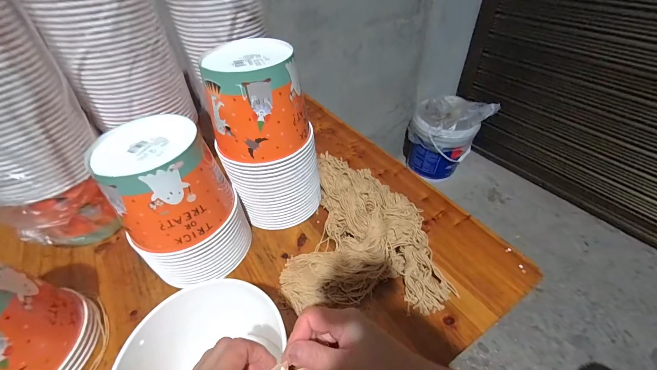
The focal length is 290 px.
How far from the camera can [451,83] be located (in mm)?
1580

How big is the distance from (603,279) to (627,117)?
0.661 metres

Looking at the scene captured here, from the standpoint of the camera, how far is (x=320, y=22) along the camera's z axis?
99.5 centimetres

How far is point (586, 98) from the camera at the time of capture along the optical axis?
4.161 ft

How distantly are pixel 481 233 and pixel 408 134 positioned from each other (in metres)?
1.051

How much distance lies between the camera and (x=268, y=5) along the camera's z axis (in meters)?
0.869

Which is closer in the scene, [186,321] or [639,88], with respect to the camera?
[186,321]

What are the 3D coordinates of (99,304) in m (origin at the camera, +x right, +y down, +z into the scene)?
(-0.362, 0.189, 0.453)

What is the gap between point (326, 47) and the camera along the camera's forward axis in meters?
1.061

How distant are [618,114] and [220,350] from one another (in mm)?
1650

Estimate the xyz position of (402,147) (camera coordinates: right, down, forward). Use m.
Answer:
(0.417, -0.214, 1.619)

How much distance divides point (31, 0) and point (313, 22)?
2.536 feet

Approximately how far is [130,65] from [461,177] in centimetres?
161.2

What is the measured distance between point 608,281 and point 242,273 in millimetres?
1421

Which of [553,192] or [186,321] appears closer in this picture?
[186,321]

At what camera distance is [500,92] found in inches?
60.56

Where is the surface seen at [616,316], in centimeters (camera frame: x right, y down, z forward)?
(105.2, 47.8, 104.8)

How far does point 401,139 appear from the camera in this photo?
5.284 feet

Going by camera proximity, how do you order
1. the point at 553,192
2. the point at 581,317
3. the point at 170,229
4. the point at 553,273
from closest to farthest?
the point at 170,229
the point at 581,317
the point at 553,273
the point at 553,192

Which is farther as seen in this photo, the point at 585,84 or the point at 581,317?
the point at 585,84

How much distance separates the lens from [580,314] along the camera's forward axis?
1.095 metres

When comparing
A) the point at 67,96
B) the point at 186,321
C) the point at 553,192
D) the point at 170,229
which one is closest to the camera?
the point at 186,321

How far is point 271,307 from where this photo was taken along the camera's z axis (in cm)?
30.5
